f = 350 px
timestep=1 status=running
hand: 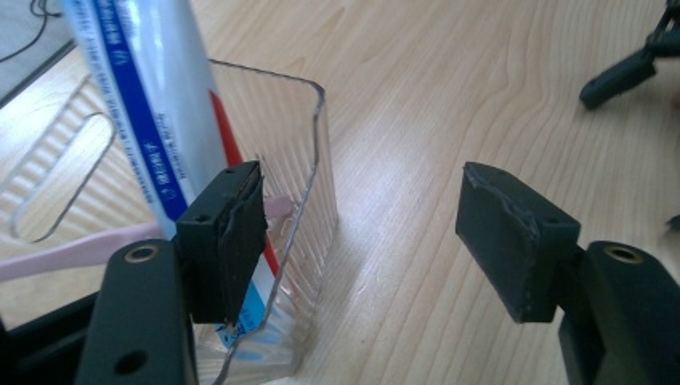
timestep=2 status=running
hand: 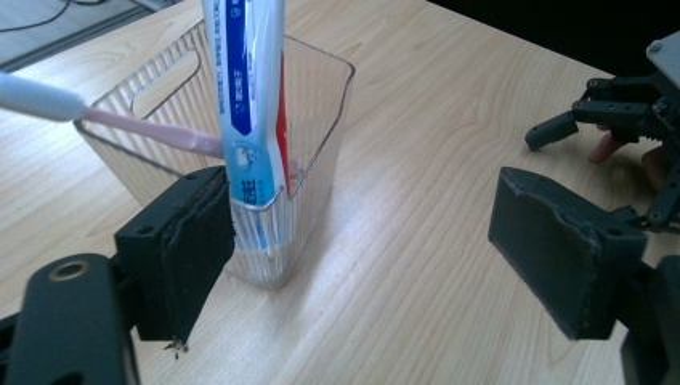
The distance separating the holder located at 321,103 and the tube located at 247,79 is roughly 55 mm.
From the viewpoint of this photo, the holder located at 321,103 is 220 mm away.
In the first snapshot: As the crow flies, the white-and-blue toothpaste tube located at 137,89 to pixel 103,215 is 165 mm.
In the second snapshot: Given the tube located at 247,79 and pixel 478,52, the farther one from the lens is pixel 478,52.
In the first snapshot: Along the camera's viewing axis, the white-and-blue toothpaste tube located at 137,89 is 117 mm out.
